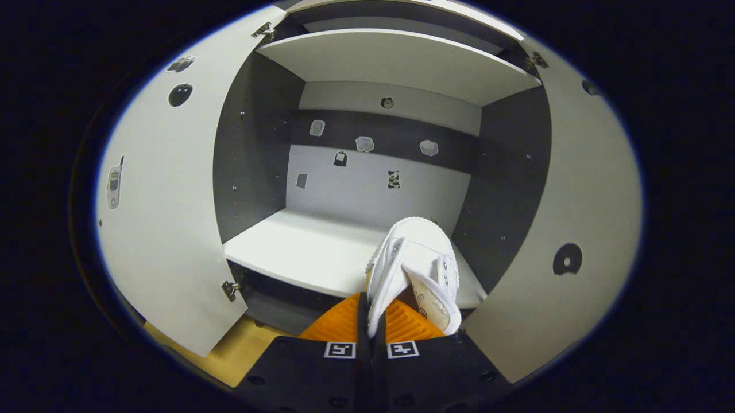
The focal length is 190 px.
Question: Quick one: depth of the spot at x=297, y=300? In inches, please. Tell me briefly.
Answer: Looking through the camera, the spot at x=297, y=300 is about 15.4 inches away.

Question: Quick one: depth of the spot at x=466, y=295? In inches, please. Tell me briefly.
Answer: Looking through the camera, the spot at x=466, y=295 is about 9.4 inches away.

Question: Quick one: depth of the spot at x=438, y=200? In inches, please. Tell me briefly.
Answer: Looking through the camera, the spot at x=438, y=200 is about 17.5 inches away.

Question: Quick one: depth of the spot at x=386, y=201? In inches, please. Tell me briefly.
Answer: Looking through the camera, the spot at x=386, y=201 is about 18.3 inches away.

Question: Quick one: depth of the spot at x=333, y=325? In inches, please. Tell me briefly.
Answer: Looking through the camera, the spot at x=333, y=325 is about 3.5 inches away.

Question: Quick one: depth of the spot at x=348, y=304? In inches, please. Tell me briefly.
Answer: Looking through the camera, the spot at x=348, y=304 is about 4.6 inches away.

